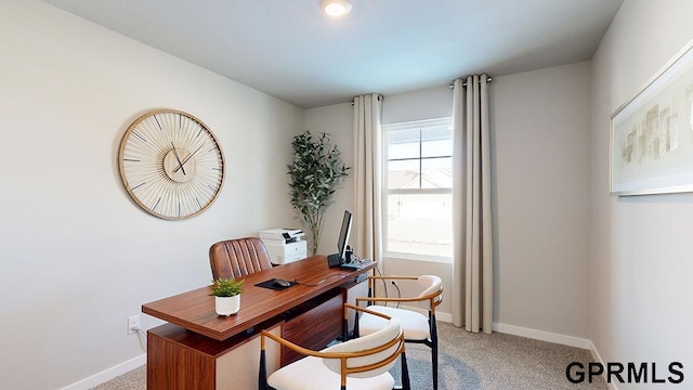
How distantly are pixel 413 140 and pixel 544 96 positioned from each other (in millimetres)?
1339

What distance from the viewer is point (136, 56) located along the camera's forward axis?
2441 millimetres

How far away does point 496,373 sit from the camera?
2.33 m

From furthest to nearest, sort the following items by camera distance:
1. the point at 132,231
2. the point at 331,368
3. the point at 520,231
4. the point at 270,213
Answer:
1. the point at 270,213
2. the point at 520,231
3. the point at 132,231
4. the point at 331,368

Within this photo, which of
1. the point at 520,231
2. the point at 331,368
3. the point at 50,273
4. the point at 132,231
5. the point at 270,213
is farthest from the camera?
the point at 270,213

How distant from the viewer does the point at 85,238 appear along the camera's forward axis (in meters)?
2.15

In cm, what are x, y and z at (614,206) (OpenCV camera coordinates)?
(181, 8, 209)

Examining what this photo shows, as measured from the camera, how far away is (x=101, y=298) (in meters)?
2.22

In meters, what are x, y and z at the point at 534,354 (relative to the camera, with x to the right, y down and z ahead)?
(1.58, 1.34, 2.60)

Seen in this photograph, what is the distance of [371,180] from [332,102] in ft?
3.88

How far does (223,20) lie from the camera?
2.14 meters

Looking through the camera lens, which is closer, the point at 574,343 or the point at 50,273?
the point at 50,273

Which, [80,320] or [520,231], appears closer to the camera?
[80,320]

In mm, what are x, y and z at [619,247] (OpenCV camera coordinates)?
(1772, 340, 2002)

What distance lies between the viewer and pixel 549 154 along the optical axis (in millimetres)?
2855

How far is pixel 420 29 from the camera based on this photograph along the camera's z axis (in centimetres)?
225

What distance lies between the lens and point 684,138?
1233 millimetres

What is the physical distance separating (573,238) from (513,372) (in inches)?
50.4

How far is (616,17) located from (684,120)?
1273mm

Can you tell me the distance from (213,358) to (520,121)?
3.12m

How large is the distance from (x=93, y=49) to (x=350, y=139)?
2565 millimetres

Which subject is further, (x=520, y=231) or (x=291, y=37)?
(x=520, y=231)

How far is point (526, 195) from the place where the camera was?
116 inches
